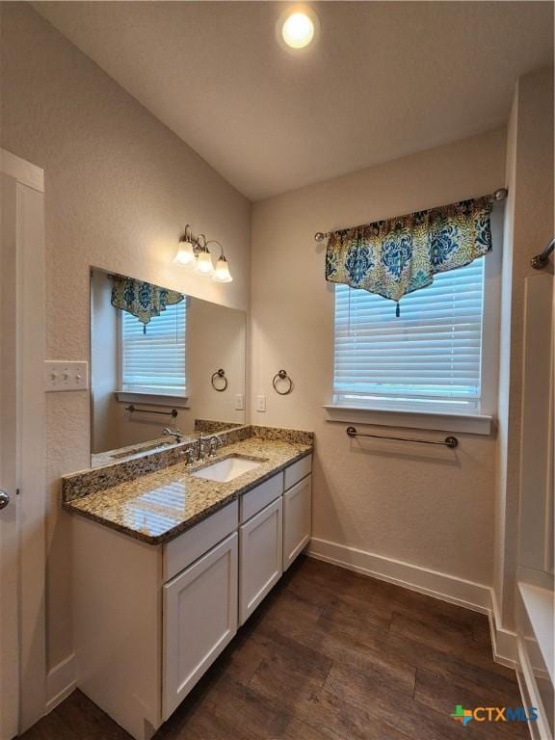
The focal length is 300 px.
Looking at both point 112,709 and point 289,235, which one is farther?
point 289,235

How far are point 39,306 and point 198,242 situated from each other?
3.33 ft

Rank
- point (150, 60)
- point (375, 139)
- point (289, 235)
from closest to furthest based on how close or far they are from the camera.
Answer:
point (150, 60)
point (375, 139)
point (289, 235)

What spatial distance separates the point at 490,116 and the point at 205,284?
180cm

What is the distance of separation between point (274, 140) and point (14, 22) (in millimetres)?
1131

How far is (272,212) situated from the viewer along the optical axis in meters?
2.28

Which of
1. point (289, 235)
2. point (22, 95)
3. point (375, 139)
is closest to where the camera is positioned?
point (22, 95)

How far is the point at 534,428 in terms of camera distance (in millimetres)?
1297

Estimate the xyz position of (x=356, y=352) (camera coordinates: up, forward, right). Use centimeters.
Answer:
(12, 202, 54)

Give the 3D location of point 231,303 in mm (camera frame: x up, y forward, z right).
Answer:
(497, 2195, -340)

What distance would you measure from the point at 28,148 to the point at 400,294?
73.0 inches

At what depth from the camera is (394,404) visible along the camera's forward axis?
6.27 feet

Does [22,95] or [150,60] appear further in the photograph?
[150,60]

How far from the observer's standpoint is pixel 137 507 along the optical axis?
1177 mm

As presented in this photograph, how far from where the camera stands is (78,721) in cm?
113

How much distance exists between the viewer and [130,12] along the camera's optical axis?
110cm

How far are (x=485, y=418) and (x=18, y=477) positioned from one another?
216 centimetres

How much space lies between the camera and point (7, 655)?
1059 mm

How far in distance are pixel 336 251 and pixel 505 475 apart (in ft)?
5.19

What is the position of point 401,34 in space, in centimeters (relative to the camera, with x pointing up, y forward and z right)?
(131, 115, 48)

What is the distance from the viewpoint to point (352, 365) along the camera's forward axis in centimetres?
203

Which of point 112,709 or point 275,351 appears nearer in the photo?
point 112,709

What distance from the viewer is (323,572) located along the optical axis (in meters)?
1.99
